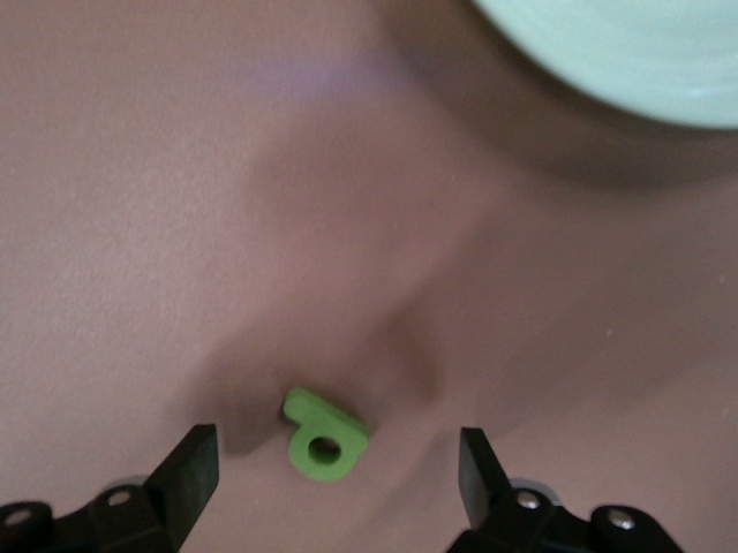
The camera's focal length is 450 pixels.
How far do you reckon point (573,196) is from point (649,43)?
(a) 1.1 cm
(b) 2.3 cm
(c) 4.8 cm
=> (c)
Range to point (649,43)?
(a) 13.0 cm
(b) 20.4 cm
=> (a)
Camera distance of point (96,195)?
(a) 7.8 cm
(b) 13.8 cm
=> (b)
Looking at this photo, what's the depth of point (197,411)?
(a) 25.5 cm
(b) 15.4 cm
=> (b)
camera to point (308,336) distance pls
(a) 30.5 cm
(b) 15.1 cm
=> (b)
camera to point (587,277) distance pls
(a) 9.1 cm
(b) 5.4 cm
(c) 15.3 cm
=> (c)
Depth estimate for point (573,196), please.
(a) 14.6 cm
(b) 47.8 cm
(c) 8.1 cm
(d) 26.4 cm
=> (a)
